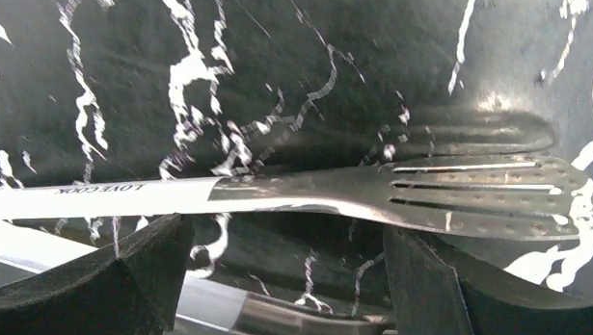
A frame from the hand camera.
1. How far is the spot at pixel (x=378, y=117) from me, looking through this camera?
13.8cm.
2. Estimate depth: the spot at pixel (x=225, y=180).
15.5cm.
3. Could you estimate how far the spot at pixel (x=364, y=216) is from the camera?
13.2cm.
4. Is the camera more than 9cm away from the spot at pixel (x=311, y=140)?
Yes.
